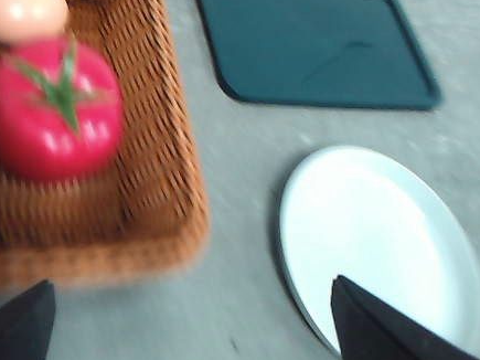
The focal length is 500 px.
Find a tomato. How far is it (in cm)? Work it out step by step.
Location: (52, 127)
Endpoints: (51, 39), (51, 180)
Size in pixels = 180 - 39 = 141 px
Actual size: about 8.0 cm
Distance = focal length * actual size / size in pixels = 500 * 8.0 / 141 = 28.4 cm
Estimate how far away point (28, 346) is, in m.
0.106
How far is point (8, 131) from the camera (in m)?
0.271
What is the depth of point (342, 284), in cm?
11.6
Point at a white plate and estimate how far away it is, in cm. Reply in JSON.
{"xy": [361, 220], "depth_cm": 41.7}
